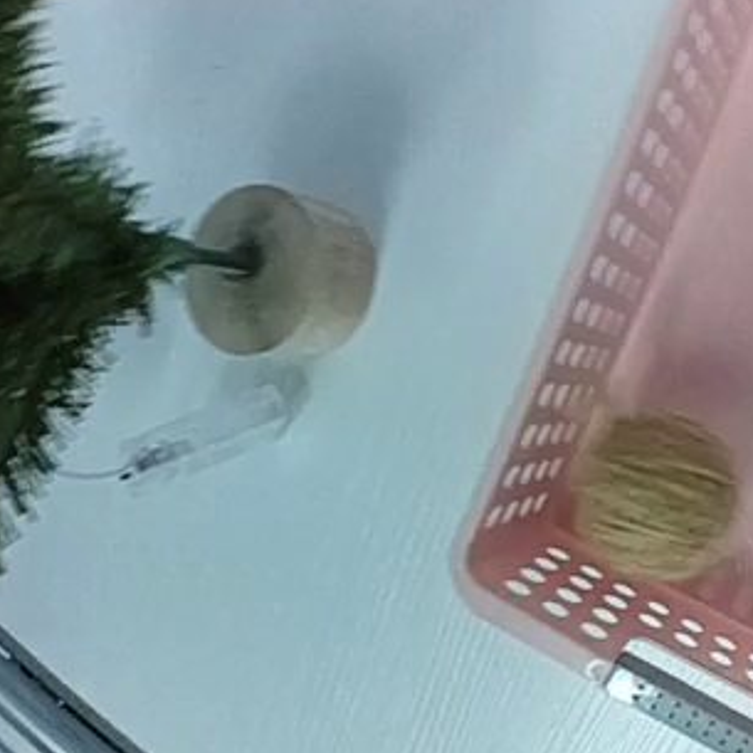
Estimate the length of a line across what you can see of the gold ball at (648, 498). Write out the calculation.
Actual size ≈ 6.0 cm
Edge pixels: (578, 498), (736, 498)
Size in the image = 736 - 578 = 158 px
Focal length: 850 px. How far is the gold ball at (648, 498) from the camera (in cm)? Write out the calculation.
Depth = focal length × actual size / size in the image = 850 × 6.0 / 158 = 32.3 cm
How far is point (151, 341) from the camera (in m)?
0.438
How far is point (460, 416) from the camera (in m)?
0.366
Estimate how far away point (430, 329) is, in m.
0.370
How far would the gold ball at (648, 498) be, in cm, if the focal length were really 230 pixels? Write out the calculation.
Depth = focal length × actual size / size in the image = 230 × 6.0 / 158 = 8.7 cm
